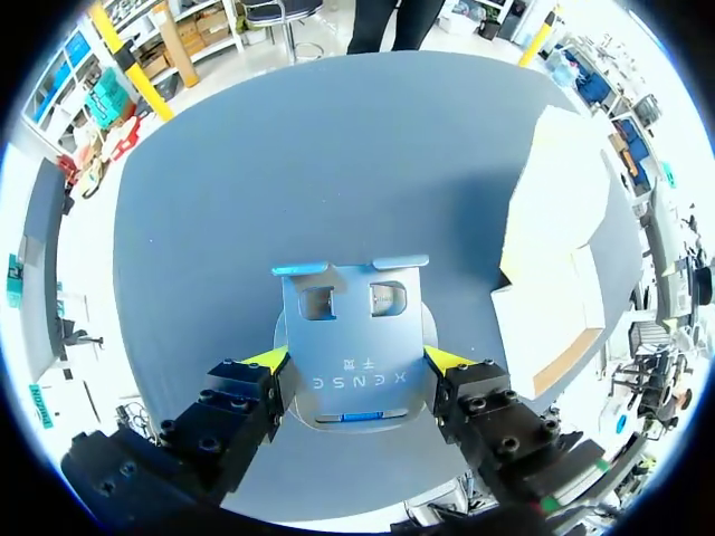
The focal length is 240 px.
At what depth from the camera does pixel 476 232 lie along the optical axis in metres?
0.255

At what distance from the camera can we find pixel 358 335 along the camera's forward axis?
3.88 inches

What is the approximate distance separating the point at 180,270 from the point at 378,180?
263 millimetres

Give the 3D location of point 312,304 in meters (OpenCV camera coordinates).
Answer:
(-0.021, 0.019, 0.102)

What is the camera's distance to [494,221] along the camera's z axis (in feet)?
0.851

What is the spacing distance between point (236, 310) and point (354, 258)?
0.139 m

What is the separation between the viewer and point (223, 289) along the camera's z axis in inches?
8.92

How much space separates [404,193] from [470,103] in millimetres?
240

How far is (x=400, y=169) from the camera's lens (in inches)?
10.40

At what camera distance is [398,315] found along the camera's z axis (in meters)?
0.101

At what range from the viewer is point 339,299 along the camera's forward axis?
0.100m

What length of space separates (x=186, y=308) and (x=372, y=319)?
0.242 meters

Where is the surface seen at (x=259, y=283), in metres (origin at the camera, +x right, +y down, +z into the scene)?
(-0.104, 0.022, 0.231)

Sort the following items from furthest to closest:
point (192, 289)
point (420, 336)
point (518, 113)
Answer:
point (518, 113), point (192, 289), point (420, 336)

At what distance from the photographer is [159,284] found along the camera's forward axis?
8.66 inches

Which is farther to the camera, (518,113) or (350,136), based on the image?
(518,113)

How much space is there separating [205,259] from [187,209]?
8.0 centimetres

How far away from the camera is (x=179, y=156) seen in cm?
25.5

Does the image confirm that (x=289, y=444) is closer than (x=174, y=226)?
Yes

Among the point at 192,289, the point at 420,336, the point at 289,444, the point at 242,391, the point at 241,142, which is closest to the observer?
the point at 242,391

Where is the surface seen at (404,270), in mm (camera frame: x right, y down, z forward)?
(20, 4, 104)

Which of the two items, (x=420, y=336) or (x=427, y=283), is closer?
(x=420, y=336)

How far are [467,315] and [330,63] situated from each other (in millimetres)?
446
